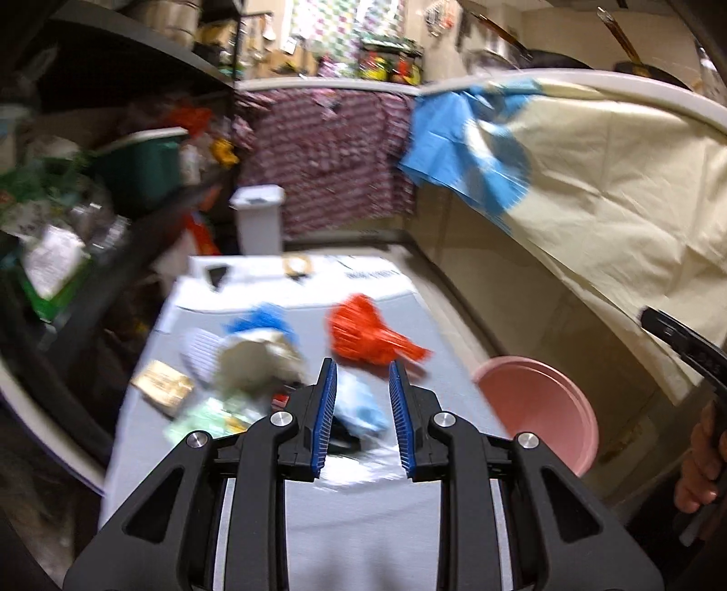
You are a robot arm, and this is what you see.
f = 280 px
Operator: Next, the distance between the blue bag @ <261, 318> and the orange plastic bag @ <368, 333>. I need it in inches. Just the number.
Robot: 5.7
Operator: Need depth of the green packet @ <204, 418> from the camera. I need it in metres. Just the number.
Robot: 0.251
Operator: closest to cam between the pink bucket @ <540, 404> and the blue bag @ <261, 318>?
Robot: blue bag
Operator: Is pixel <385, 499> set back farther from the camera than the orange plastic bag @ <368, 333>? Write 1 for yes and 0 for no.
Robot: 0
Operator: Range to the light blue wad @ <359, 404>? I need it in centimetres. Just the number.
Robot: 26.1
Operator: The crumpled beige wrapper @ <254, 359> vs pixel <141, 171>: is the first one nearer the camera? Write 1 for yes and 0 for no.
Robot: 1
